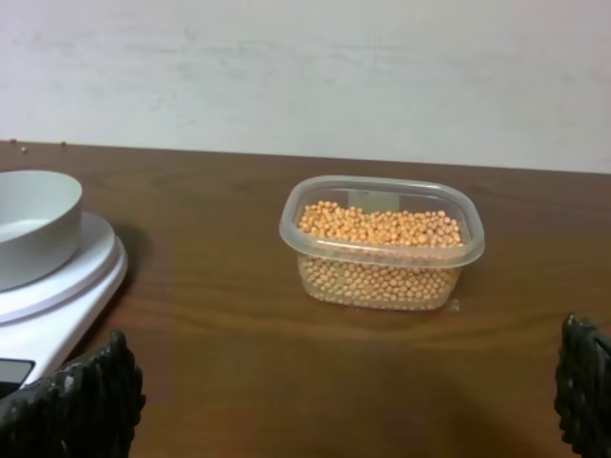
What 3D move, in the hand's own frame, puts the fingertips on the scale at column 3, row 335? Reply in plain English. Shift 22.6 centimetres left, 11.7 centimetres down and 15.2 centimetres forward.
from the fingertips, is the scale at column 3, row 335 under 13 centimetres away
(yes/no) no
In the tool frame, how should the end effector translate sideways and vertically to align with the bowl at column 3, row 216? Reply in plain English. To center the bowl at column 3, row 216 on the tool axis, the gripper moves 28.2 centimetres left and 7.2 centimetres down.
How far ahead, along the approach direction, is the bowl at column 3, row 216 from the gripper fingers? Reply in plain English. 24.8 centimetres in the pointing direction.
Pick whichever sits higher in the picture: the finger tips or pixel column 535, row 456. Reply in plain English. The finger tips are higher in the picture.
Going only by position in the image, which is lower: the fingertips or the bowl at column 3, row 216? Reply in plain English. In the image, the fingertips appear lower than the bowl at column 3, row 216.
